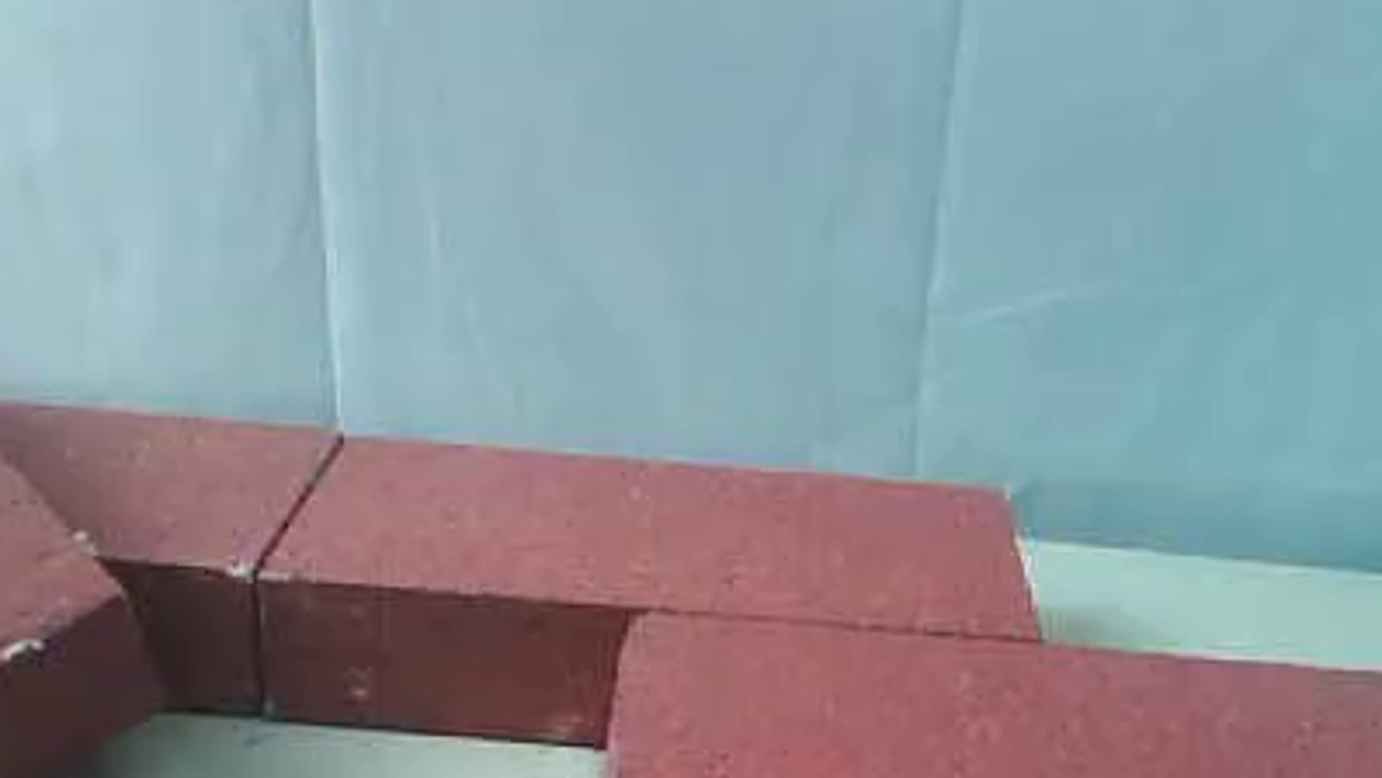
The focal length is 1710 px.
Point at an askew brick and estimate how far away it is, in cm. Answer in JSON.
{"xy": [449, 588], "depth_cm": 51.2}
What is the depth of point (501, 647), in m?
0.517
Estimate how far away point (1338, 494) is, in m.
0.715
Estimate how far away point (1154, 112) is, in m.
0.652
